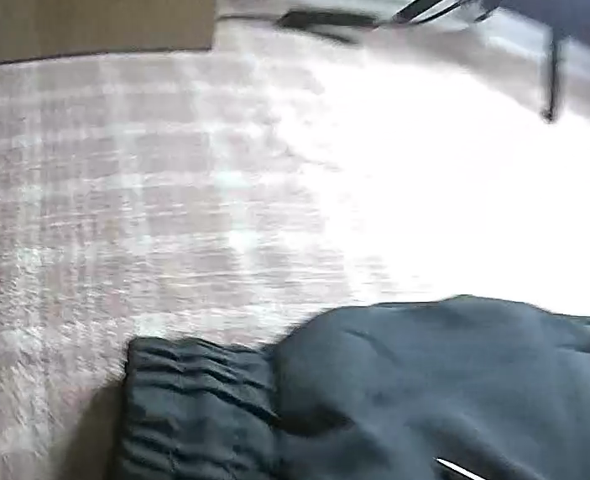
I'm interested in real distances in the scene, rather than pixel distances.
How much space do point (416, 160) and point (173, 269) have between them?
0.154 m

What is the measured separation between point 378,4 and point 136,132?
11.10 inches

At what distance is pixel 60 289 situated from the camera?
0.171 m

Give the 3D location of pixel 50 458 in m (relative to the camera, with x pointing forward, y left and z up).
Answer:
(0.133, 0.074, -0.065)

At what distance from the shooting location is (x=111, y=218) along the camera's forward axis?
0.650ft

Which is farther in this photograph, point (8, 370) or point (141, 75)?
point (141, 75)

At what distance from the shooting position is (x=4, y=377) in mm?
145

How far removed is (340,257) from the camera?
0.708 feet

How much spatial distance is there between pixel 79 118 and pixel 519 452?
0.777ft

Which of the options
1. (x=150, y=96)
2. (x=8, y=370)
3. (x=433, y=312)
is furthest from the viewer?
(x=150, y=96)

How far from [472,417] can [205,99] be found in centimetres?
19.8

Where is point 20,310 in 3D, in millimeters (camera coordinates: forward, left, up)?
(162, 96, -21)

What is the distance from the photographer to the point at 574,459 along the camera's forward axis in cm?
15.6

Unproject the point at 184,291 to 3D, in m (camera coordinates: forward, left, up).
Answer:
(0.185, 0.040, -0.018)

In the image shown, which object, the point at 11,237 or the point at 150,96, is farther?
the point at 150,96

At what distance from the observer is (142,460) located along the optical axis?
124mm

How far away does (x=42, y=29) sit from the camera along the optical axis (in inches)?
9.92

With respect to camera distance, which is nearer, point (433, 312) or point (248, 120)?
point (433, 312)

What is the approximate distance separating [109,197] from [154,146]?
0.038 meters

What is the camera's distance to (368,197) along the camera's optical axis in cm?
24.6

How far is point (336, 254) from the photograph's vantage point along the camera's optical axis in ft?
0.710

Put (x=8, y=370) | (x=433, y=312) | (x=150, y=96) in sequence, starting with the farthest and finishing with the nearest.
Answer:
(x=150, y=96)
(x=433, y=312)
(x=8, y=370)

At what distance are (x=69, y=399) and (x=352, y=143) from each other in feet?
0.624
